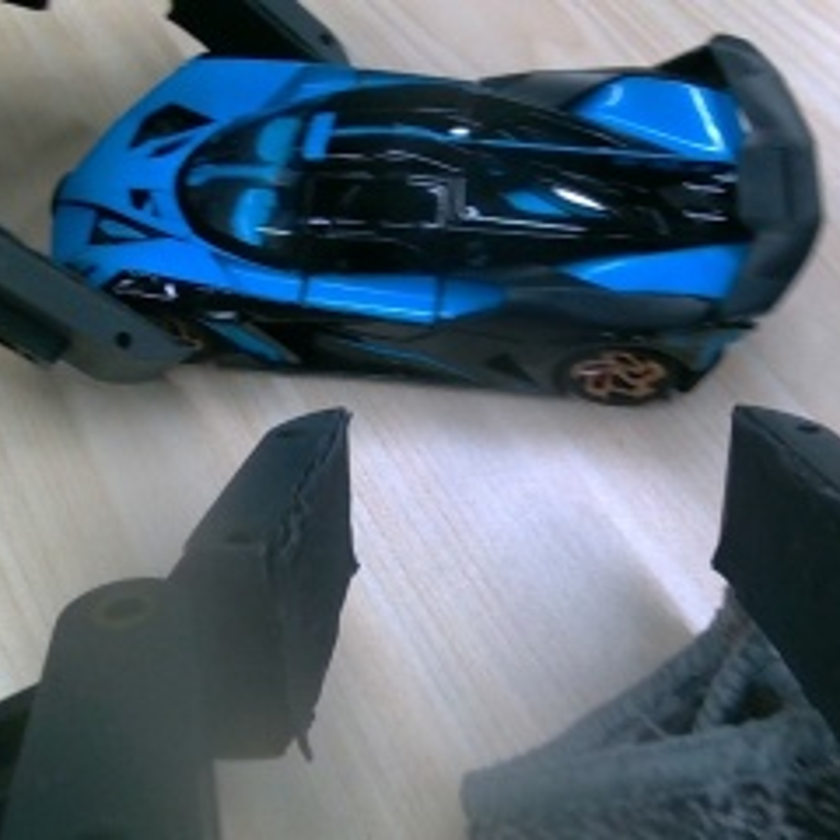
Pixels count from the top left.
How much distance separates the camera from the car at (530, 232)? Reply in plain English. In camera coordinates, the car at (530, 232) has a depth of 13.7 cm.
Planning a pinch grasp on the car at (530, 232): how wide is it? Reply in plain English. For the car at (530, 232), the width is 5.9 cm.
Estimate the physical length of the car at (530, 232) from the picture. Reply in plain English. The span of the car at (530, 232) along its longest direction is 14.4 cm.
